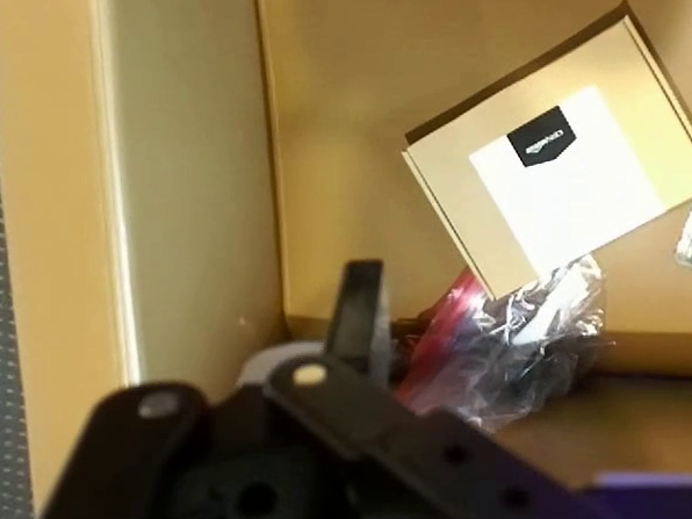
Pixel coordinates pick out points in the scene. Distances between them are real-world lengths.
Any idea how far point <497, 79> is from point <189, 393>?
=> 28.4 in
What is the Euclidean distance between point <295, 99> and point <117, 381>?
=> 13.3 in
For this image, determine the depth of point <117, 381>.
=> 27.0 in
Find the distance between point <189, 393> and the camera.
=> 4.6 in
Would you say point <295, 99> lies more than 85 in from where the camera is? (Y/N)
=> N
